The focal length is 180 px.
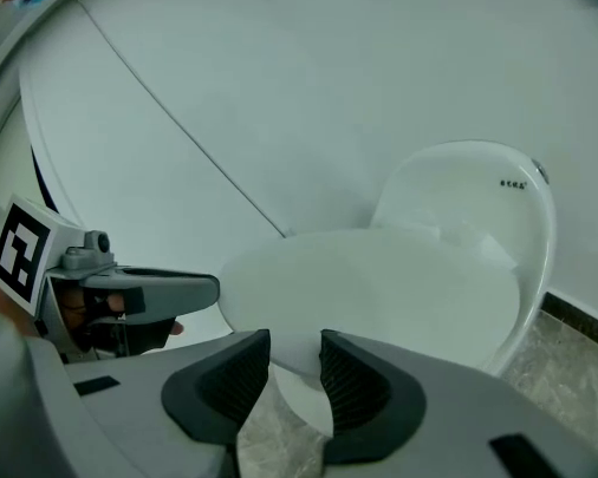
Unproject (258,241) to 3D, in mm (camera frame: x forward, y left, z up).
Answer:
(889, 207, -12)

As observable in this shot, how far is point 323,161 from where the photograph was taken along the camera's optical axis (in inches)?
34.48

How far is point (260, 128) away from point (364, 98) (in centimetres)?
48.8

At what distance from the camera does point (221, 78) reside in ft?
2.036

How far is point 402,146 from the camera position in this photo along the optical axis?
2.090 ft

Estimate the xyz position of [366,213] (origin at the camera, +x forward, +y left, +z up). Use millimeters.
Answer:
(1040, -413, 157)

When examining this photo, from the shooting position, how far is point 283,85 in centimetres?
71.3

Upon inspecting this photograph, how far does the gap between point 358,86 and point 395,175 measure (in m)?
0.533

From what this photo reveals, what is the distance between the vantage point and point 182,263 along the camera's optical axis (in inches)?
31.62

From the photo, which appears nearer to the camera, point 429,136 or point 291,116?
point 429,136

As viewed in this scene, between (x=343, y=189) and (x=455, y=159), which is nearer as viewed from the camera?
(x=455, y=159)

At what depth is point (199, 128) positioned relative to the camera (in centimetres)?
66.0

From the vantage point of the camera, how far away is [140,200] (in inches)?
25.97

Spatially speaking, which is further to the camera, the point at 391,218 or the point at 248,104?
the point at 248,104

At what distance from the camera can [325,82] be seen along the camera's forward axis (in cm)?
73.6

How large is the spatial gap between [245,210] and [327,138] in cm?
56.4

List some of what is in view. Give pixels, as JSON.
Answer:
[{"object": "lid", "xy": [381, 283]}]

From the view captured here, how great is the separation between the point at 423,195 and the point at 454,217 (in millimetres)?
87
